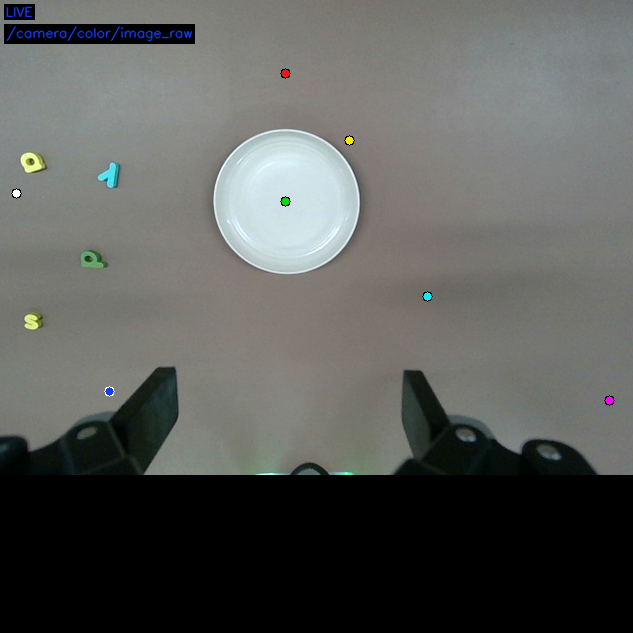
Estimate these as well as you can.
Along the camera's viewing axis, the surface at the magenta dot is 63 cm out.
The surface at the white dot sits 54 cm from the camera.
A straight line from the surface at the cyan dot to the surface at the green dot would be 26 cm long.
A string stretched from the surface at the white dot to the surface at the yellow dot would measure 48 cm.
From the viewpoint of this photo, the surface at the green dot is 54 cm away.
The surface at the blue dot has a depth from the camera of 62 cm.
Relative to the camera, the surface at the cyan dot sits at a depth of 58 cm.
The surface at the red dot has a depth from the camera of 51 cm.
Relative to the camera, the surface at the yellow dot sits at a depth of 53 cm.
